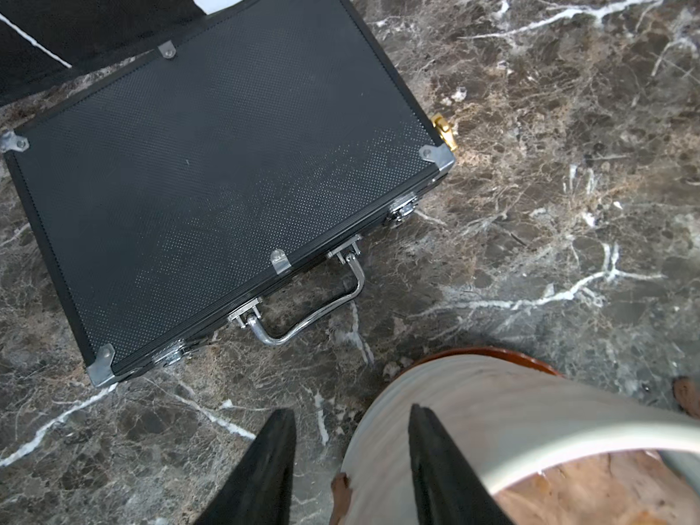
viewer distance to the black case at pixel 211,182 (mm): 220
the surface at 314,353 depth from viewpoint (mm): 260
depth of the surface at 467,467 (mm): 69
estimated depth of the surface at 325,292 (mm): 267
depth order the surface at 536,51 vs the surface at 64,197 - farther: surface at 536,51
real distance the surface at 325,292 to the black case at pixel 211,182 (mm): 125
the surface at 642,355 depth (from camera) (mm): 252
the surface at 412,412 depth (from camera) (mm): 99
